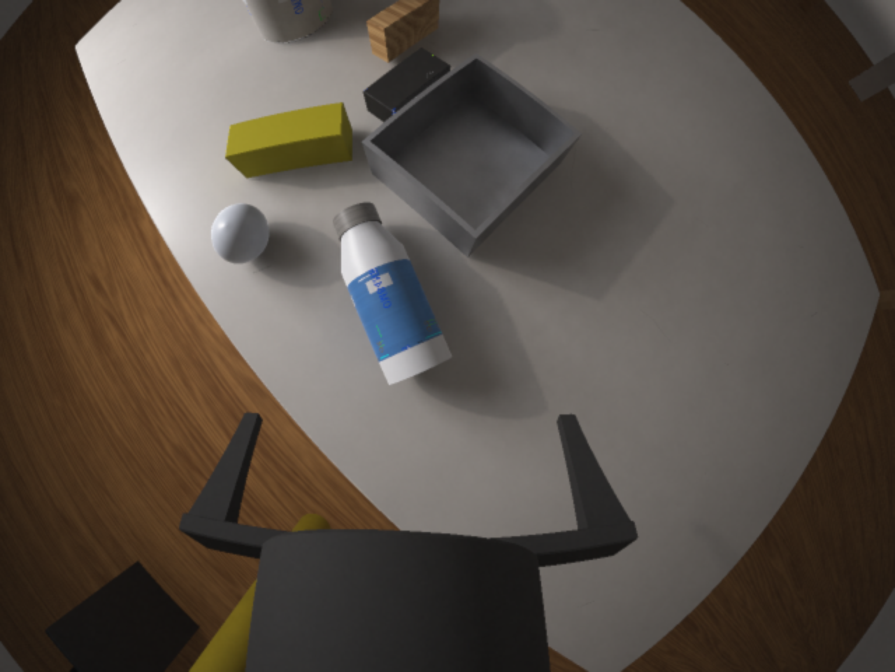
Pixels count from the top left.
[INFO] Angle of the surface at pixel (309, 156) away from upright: 0 degrees
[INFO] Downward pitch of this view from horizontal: 87 degrees
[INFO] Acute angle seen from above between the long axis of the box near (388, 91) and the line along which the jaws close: 48 degrees
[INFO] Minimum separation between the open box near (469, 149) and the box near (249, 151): 2.0 cm
